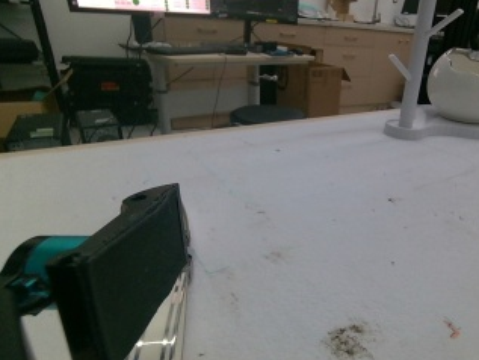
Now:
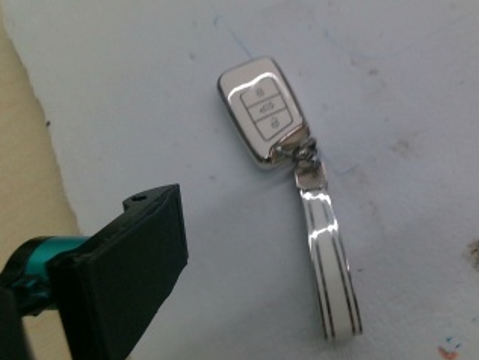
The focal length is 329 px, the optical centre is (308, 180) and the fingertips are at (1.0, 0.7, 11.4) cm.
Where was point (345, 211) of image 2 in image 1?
[204, 300]
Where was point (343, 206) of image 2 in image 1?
[204, 296]
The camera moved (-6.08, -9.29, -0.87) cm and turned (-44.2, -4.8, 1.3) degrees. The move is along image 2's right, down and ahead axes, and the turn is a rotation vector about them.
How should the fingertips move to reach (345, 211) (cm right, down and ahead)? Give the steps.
Same point in image 1: (204, 300)
Lens distortion: small
With the camera's turn undone = (204, 300) rotated by (44.2, 4.8, -1.3) degrees = (232, 35)
Disparity in y = 35 - 211 = -176 px
Pixels from centre = 35 - 180 = -145 px
Depth = (focal length * move down - pixels from centre * move ahead) / disparity = (329 * (-9.29) - (-145) * (-0.87)) / (-176) = (-3056.41 - 126.15) / (-176) = -3182.56 / (-176) = 18.1 cm
Right of the camera = (x - centre x) * depth / focal length = (345 - 308) * 18.1 / 329 = 2.0 cm
Down from the camera = (y - centre y) * depth / focal length = (211 - 180) * 18.1 / 329 = 1.7 cm
From the fingertips = (right, down, depth) - fingertips = (2.0, 1.7, 18.1) - (1.0, 0.7, 11.4) = (1.0, 1.0, 6.7) cm
Between the fingers? no
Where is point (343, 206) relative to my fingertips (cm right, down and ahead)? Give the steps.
Same point in image 1: (204, 296)
Lens distortion: small
With the camera's turn undone = (204, 296) rotated by (44.2, 4.8, -1.3) degrees = (231, 31)
Disparity in y = 31 - 206 = -175 px
Pixels from centre = 31 - 180 = -149 px
Depth = (focal length * move down - pixels from centre * move ahead) / disparity = (329 * (-9.29) - (-149) * (-0.87)) / (-175) = (-3056.41 - 129.63) / (-175) = -3186.04 / (-175) = 18.2 cm
Right of the camera = (x - centre x) * depth / focal length = (343 - 308) * 18.2 / 329 = 1.9 cm
Down from the camera = (y - centre y) * depth / focal length = (206 - 180) * 18.2 / 329 = 1.4 cm
From the fingertips = (right, down, depth) - fingertips = (1.9, 1.4, 18.2) - (1.0, 0.7, 11.4) = (0.9, 0.7, 6.8) cm
Between the fingers? no
